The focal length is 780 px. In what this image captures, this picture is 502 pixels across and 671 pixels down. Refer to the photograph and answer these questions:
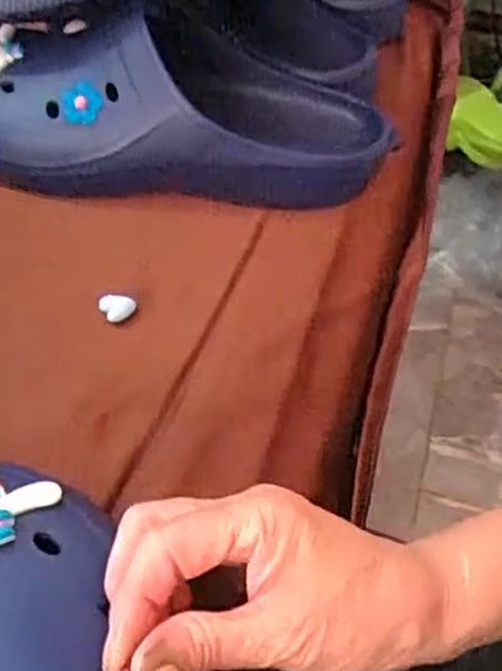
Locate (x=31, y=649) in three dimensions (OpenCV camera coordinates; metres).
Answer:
(-0.074, 0.105, 0.263)

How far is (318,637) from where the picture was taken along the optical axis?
25.8cm

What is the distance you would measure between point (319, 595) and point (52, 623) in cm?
9.4

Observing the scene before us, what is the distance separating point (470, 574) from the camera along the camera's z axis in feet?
0.951

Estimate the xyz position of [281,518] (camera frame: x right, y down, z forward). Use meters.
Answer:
(0.010, 0.063, 0.271)

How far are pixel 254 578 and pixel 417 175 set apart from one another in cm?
37.4

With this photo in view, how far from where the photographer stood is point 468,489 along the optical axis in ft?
3.520

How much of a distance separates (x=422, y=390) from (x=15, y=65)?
82.7 centimetres

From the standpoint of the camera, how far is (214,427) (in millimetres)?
416

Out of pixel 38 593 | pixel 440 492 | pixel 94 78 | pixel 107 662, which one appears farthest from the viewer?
pixel 440 492

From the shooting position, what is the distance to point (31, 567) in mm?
290

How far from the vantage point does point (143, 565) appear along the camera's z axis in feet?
0.864

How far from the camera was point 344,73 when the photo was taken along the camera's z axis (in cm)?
54.4

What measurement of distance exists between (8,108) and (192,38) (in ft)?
0.415

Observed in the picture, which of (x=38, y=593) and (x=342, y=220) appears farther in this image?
(x=342, y=220)

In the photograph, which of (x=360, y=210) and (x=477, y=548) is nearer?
(x=477, y=548)

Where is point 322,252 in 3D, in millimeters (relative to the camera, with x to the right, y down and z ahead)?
(44, -51, 484)

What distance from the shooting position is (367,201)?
51.8cm

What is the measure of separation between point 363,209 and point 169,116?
0.142 metres

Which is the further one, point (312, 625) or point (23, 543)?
point (23, 543)

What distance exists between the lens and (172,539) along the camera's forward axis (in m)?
0.267

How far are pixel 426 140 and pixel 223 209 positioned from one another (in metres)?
0.185

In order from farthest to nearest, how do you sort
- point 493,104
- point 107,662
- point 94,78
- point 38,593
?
point 493,104 → point 94,78 → point 38,593 → point 107,662
